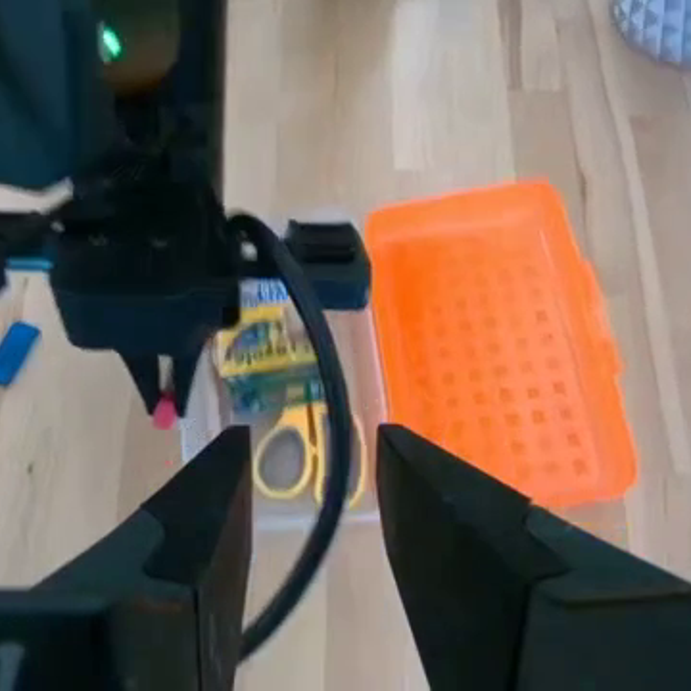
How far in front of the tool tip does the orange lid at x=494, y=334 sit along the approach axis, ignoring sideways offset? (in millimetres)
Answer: Approx. 307 mm.
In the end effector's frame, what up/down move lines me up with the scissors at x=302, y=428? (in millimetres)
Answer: Down: 142 mm.
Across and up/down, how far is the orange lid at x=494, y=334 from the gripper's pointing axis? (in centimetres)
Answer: Right: 15.4 cm; down: 8.8 cm.
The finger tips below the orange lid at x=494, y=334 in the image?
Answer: Yes.
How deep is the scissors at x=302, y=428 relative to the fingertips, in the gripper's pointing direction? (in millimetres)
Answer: Approx. 272 mm.
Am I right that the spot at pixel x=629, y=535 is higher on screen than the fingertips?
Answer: No.
